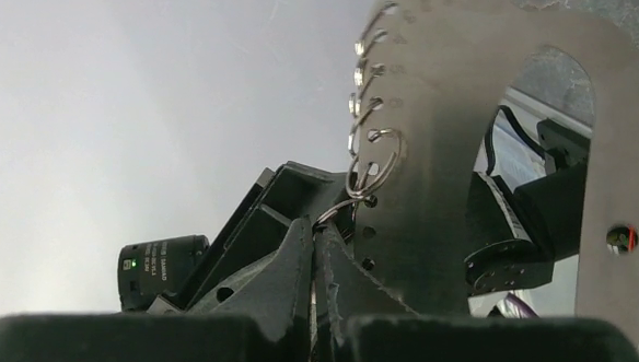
### Along the viewing direction, how far away is the spot at pixel (x=252, y=16) (cm)?
58.5 centimetres

### How far from the camera would you say the spot at pixel (x=225, y=61) is (cm)?
60.6 centimetres

### From where this photo was taken, how far away is the spot at pixel (x=93, y=230) (cm)?
68.9 centimetres

### How far does the spot at pixel (x=258, y=214) lie from the point of view of this shot (cm)?
21.6 centimetres

### From the camera's point of view, is the spot at pixel (x=175, y=244) more than 50 centimetres away? Reply YES or NO.
NO

### Need depth of the spot at pixel (x=50, y=92) from the camera. Answer in cm.
60.7 centimetres

### Between the spot at pixel (x=225, y=61) and the spot at pixel (x=50, y=92), how far is it (cm)?
23.0 centimetres

